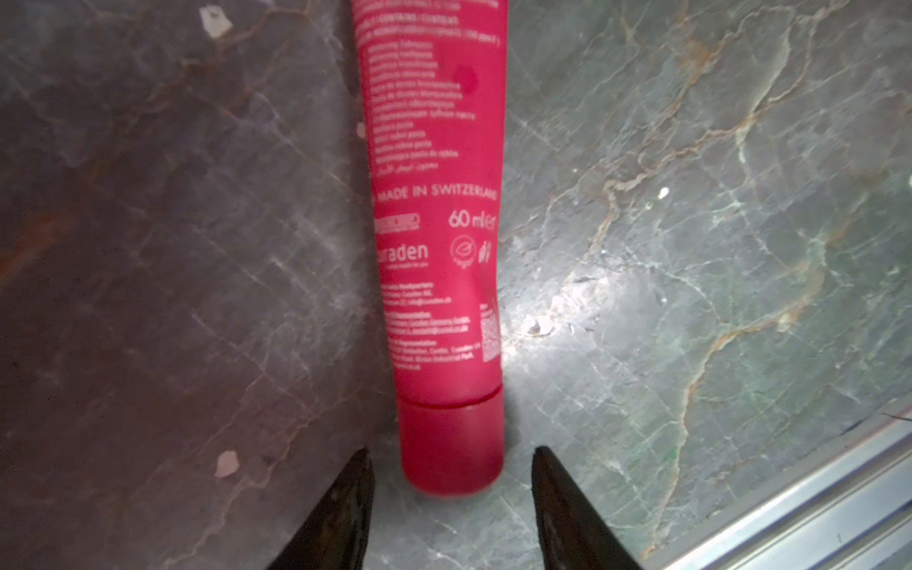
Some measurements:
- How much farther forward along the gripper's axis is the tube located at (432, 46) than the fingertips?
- About 1.0 in
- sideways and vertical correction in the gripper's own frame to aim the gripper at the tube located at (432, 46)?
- Left by 0.2 in / up by 3.9 in
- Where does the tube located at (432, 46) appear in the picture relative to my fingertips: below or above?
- Above
